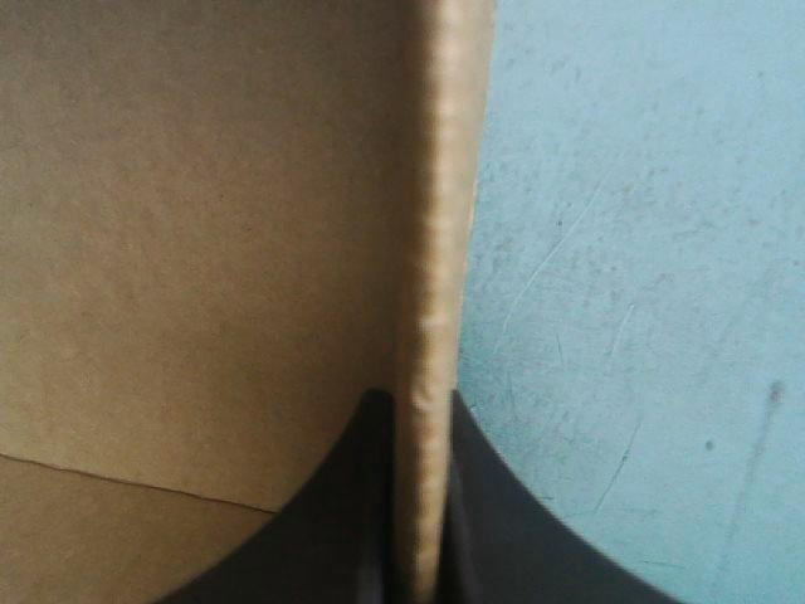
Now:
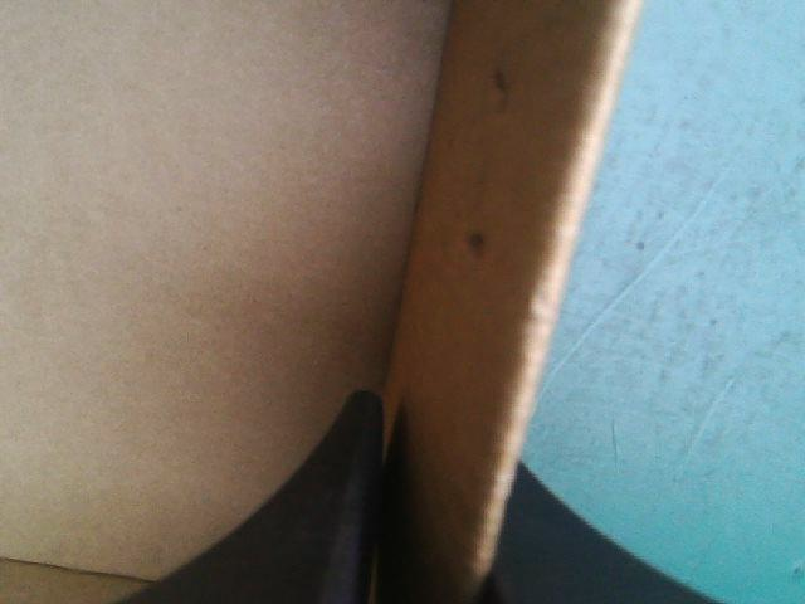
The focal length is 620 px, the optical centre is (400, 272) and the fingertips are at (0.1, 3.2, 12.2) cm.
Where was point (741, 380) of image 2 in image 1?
[638, 306]
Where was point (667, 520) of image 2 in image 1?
[605, 403]
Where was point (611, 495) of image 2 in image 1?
[563, 385]
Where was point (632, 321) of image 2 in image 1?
[560, 269]
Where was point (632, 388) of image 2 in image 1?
[566, 312]
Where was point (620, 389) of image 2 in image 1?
[559, 313]
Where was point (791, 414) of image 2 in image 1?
[678, 328]
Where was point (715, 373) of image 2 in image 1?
[620, 301]
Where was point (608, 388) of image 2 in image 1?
[551, 312]
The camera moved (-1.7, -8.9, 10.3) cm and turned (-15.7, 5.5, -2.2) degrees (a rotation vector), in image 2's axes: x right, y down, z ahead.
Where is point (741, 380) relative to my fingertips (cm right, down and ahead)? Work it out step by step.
In image 1: (638, 306)
Lens distortion: small
With the camera's turn undone = (638, 306) rotated by (15.7, -5.5, 2.2) degrees = (578, 143)
Shift in y = 143 − 380 = -237 px
Pixels from centre = 143 − 272 = -129 px
Depth = (focal length × move down − pixels from centre × move ahead) ÷ shift = (620 × (-8.9) − (-129) × 10.3) ÷ (-237) = (-5518 − (-1328.7)) ÷ (-237) = -4189.3 ÷ (-237) = 17.7 cm
Right of the camera = (x − centre x) × depth ÷ focal length = (741 − 400) × 17.7 ÷ 620 = 9.7 cm
Down from the camera = (y − centre y) × depth ÷ focal length = (380 − 272) × 17.7 ÷ 620 = 3.1 cm
From the fingertips = (right, down, depth) − fingertips = (9.7, 3.1, 17.7) − (0.1, 3.2, 12.2) = (9.6, -0.1, 5.5) cm
Between the fingers? no
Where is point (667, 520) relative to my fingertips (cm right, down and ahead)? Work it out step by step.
In image 1: (605, 403)
Lens distortion: small
With the camera's turn undone = (605, 403) rotated by (15.7, -5.5, 2.2) degrees = (535, 236)
Shift in y = 236 − 520 = -284 px
Pixels from centre = 236 − 272 = -36 px
Depth = (focal length × move down − pixels from centre × move ahead) ÷ shift = (620 × (-8.9) − (-36) × 10.3) ÷ (-284) = (-5518 − (-370.8)) ÷ (-284) = -5147.2 ÷ (-284) = 18.1 cm
Right of the camera = (x − centre x) × depth ÷ focal length = (667 − 400) × 18.1 ÷ 620 = 7.8 cm
Down from the camera = (y − centre y) × depth ÷ focal length = (520 − 272) × 18.1 ÷ 620 = 7.2 cm
From the fingertips = (right, down, depth) − fingertips = (7.8, 7.2, 18.1) − (0.1, 3.2, 12.2) = (7.7, 4.0, 5.9) cm
Between the fingers? no
